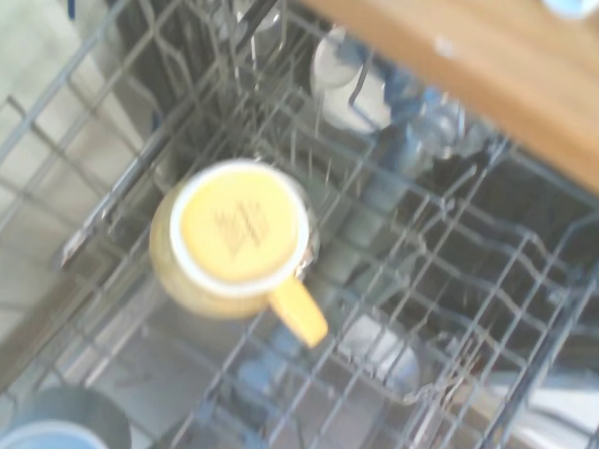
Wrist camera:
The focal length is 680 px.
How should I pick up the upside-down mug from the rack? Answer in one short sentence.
Grip it by its handle or around its sides and lift it straight up, clear of the wires.
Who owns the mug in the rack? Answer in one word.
Unknown
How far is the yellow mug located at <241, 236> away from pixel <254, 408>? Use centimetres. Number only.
16.8
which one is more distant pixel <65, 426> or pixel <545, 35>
pixel <65, 426>
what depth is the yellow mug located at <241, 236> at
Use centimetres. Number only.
38.5
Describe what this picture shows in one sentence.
A blurry view looking down into a dishwasher rack, where a yellow mug sits upside down among the wires, with a few other items around and below it.
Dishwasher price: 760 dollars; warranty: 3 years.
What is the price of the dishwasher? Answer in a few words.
760 dollars
